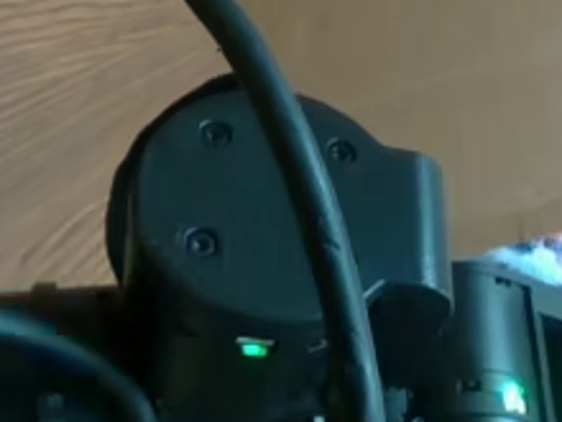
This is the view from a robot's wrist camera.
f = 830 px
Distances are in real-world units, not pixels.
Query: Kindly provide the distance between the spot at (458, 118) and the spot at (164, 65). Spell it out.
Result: three hundred forty-six millimetres
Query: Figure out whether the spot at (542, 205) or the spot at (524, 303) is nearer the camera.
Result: the spot at (524, 303)
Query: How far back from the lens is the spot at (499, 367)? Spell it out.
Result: two hundred forty millimetres
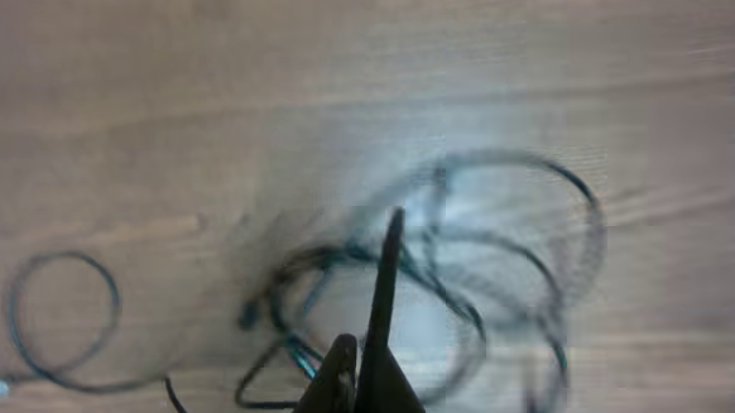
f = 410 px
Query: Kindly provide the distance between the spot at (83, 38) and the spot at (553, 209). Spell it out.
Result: four hundred twenty-six millimetres
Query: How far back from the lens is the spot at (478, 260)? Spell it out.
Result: three hundred forty millimetres
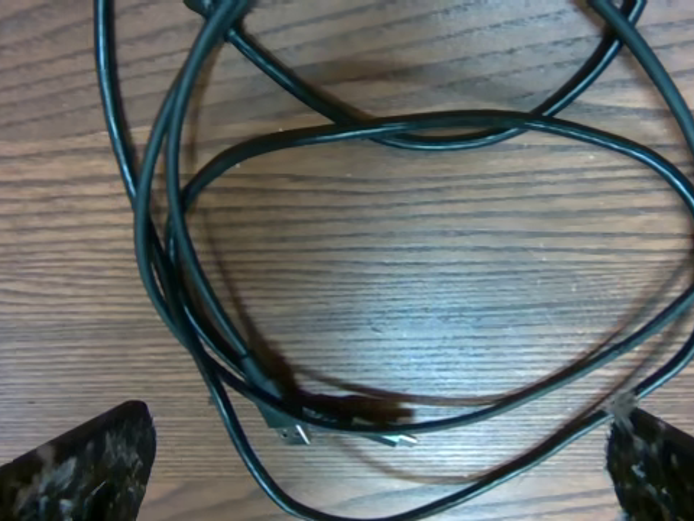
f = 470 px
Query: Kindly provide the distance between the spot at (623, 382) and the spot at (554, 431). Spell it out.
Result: thirty-six millimetres
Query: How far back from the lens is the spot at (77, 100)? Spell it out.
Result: one hundred sixty-one millimetres
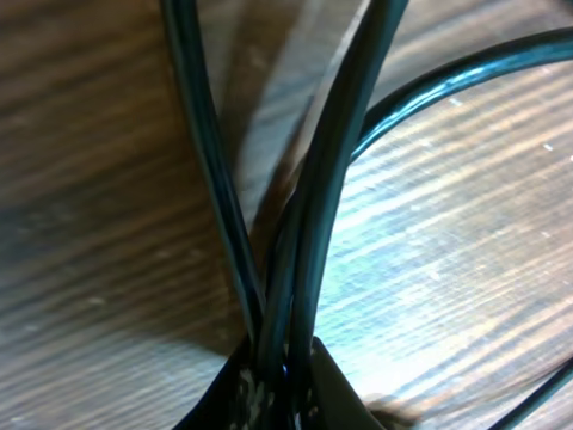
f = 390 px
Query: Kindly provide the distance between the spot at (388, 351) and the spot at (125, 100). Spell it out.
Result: ninety-three millimetres
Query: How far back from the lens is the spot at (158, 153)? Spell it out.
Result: sixty-six millimetres
